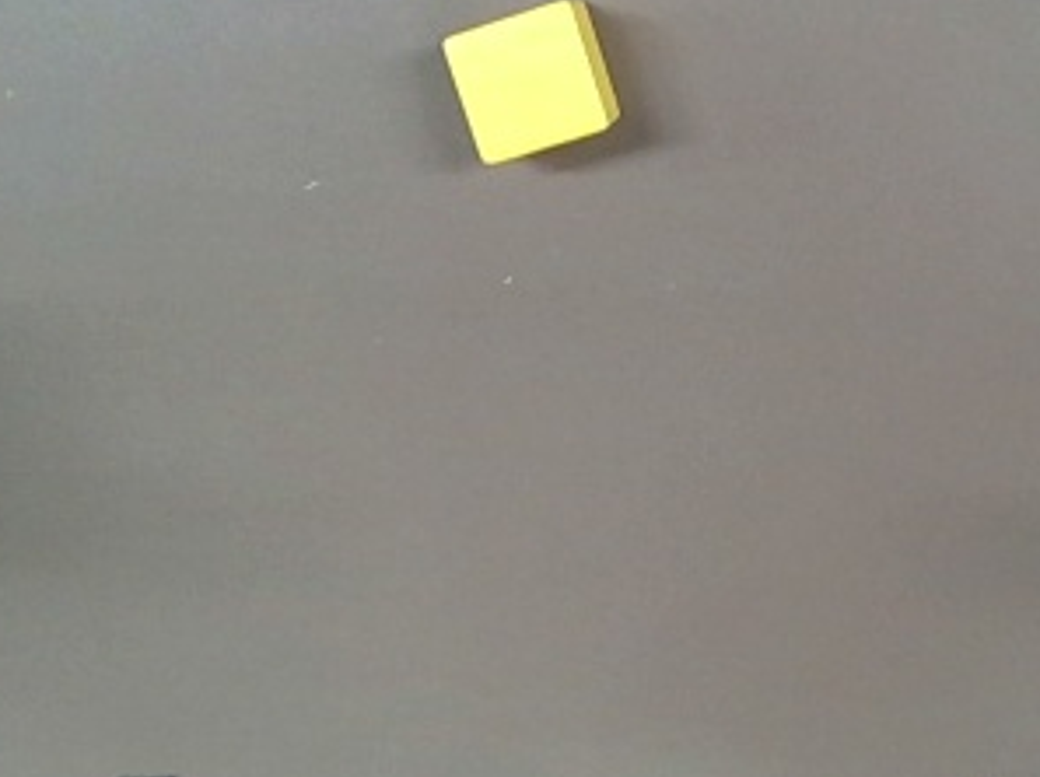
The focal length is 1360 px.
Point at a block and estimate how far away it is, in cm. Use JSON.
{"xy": [530, 82], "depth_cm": 49.7}
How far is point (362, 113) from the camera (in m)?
0.551
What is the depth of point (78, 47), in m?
0.550
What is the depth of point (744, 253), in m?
0.556
